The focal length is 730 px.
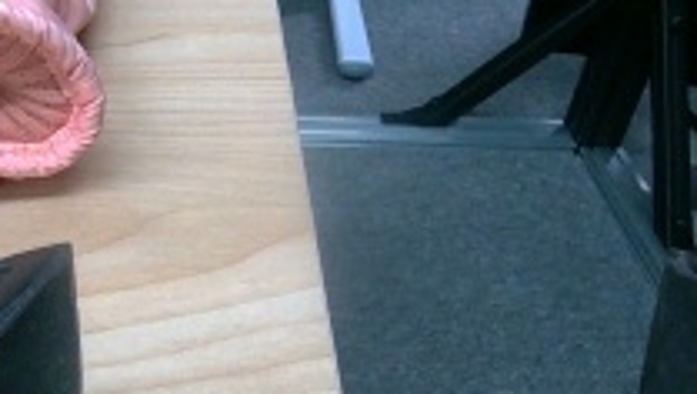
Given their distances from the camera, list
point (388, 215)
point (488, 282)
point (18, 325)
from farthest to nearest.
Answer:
1. point (388, 215)
2. point (488, 282)
3. point (18, 325)

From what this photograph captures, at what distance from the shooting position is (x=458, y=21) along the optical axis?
172.6 cm

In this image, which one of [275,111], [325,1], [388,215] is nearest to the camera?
[275,111]

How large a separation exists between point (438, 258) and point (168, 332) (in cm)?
95.5

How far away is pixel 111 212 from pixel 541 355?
2.866 ft

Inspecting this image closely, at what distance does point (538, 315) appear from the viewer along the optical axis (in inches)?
40.49

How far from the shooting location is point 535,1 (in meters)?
1.286

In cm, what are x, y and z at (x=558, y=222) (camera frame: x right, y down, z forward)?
(33.5, 4.3, 119.9)

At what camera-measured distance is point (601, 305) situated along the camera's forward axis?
3.482 ft

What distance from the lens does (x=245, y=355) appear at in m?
0.153

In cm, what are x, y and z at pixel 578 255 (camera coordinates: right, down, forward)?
(35.1, 9.2, 114.2)

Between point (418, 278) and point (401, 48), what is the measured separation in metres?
0.686

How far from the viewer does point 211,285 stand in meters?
0.168

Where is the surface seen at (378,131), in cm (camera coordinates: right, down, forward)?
(5.0, -11.3, 131.3)

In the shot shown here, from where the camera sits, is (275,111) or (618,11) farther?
(618,11)

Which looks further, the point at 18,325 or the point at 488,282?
the point at 488,282

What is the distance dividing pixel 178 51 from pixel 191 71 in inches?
0.57

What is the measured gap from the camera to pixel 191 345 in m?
0.153

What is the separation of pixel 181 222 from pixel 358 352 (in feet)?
2.555

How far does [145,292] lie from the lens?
16.3cm

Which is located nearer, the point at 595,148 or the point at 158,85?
the point at 158,85

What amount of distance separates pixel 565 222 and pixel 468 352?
1.147 ft

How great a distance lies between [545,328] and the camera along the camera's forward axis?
101.1 centimetres
